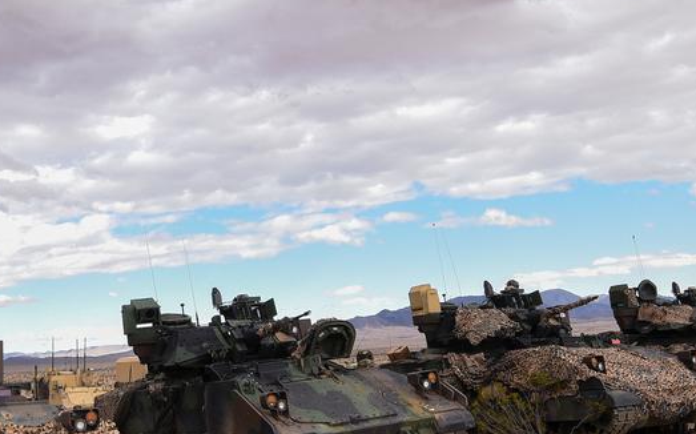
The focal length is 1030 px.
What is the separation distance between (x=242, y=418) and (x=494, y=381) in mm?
6040

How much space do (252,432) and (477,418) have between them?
570 cm

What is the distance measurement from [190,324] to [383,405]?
3106 mm

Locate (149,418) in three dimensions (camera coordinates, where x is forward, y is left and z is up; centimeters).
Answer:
(1463, 284, -290)

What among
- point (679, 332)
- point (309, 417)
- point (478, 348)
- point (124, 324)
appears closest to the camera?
point (309, 417)

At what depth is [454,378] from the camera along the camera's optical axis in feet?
58.0

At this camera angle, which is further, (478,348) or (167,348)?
(478,348)

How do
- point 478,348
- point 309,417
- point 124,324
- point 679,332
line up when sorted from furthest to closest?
point 679,332 → point 478,348 → point 124,324 → point 309,417

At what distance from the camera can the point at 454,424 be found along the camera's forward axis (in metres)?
13.9

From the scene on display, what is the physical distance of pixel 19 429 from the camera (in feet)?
33.4

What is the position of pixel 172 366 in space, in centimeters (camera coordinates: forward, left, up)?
(1429, 246, -210)

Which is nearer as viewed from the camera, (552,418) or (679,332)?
(552,418)

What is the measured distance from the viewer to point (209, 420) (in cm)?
1321

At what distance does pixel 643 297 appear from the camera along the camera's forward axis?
2291 cm

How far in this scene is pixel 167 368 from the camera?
47.4ft

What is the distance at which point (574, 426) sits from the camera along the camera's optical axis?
54.6ft

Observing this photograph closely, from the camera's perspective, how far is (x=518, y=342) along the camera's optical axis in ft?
59.6

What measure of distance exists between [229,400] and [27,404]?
277 cm

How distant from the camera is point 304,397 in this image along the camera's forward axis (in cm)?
1312

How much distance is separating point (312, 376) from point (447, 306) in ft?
17.8

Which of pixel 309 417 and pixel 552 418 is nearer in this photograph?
pixel 309 417

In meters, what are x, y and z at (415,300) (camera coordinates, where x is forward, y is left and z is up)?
(19.02, -1.23, -1.53)

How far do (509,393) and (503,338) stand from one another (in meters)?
1.33
